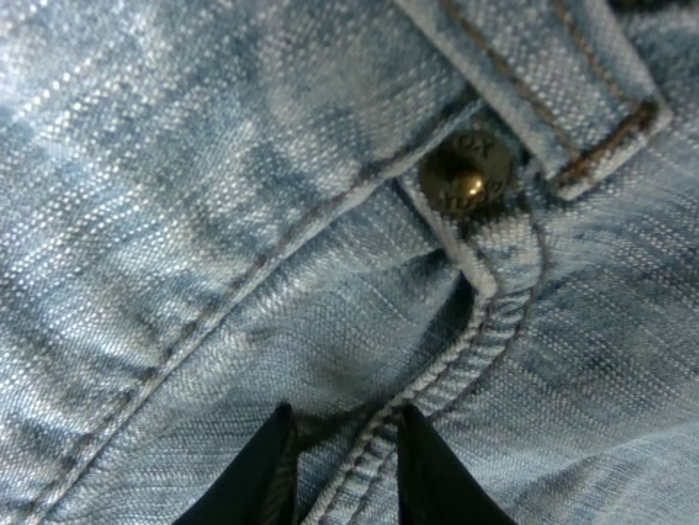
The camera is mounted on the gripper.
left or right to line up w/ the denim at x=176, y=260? Going by the photo, left.
